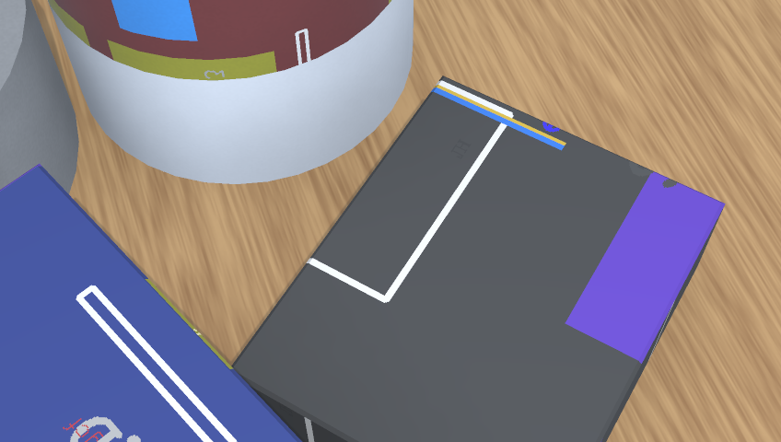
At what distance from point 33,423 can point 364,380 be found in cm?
6.4

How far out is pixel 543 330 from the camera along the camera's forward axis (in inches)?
8.91

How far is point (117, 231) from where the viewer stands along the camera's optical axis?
273 mm

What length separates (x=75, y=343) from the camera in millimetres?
192

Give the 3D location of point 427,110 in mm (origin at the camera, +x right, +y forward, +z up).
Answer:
(8, 255, 25)

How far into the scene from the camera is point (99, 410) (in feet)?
0.610

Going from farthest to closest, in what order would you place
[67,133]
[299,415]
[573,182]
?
[67,133] → [573,182] → [299,415]

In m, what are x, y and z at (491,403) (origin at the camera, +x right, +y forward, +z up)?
(0.019, 0.218, -0.035)

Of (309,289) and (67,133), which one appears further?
(67,133)

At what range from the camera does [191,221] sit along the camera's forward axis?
0.899 ft

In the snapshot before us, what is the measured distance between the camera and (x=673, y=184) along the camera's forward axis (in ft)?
0.802

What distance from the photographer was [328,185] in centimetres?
27.9

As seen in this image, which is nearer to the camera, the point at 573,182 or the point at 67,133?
the point at 573,182

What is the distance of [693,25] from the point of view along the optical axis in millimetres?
306

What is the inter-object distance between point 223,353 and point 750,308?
11.9 centimetres

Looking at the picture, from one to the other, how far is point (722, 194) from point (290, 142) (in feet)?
0.343

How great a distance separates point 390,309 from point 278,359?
0.079 feet
